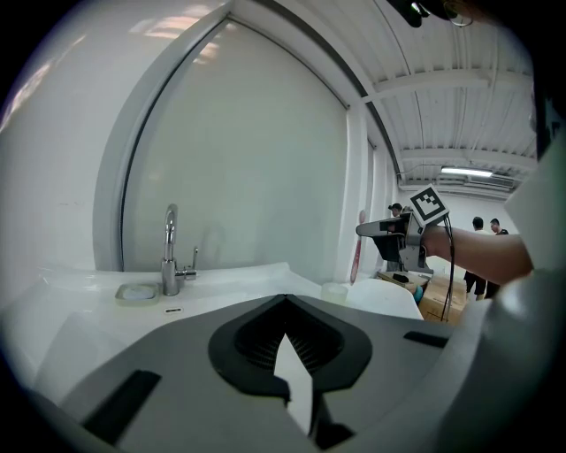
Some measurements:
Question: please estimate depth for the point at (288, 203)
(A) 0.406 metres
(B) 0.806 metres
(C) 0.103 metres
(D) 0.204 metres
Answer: B

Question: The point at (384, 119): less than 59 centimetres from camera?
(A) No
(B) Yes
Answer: A

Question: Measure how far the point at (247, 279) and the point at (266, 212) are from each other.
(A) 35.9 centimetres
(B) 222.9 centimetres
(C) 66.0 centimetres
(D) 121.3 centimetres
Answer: A

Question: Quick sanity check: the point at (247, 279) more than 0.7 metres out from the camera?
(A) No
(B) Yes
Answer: A

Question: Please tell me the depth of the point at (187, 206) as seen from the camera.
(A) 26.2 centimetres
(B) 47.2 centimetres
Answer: B

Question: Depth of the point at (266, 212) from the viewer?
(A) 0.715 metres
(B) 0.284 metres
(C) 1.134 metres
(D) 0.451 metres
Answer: A

